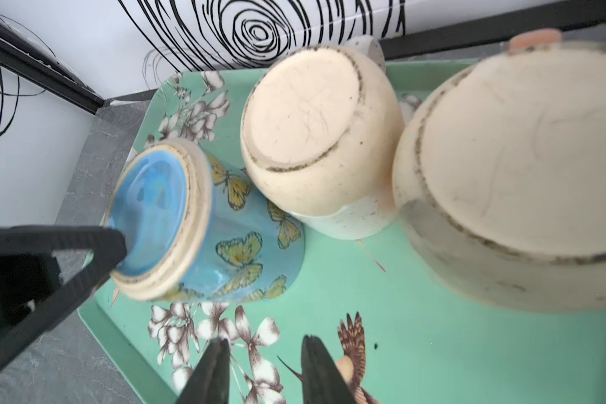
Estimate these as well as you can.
Figure out the three-component gripper-frame offset to the green tray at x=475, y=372. Answer in inches. Use signs: + is right and down and forward.
4.3, 2.3, 1.2
